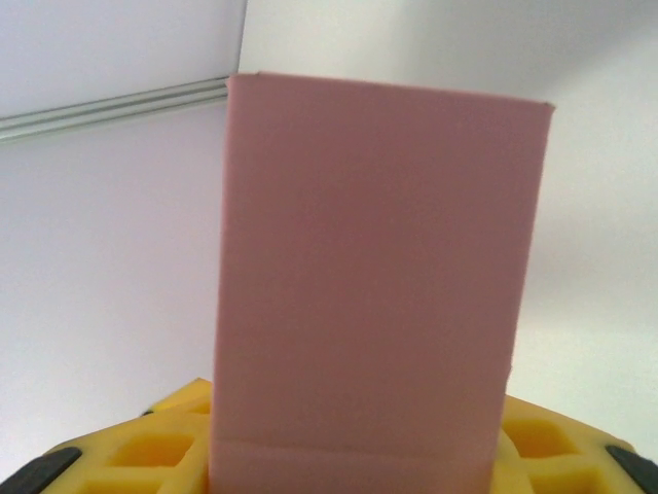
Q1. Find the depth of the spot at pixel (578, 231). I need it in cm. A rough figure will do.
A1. 21 cm

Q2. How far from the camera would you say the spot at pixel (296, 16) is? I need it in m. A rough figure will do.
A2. 0.44 m

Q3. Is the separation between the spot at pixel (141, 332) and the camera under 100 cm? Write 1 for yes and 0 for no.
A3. 1

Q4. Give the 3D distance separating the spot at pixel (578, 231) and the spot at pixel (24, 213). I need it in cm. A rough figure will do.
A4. 85 cm

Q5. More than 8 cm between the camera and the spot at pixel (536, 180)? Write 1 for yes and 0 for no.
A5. 0

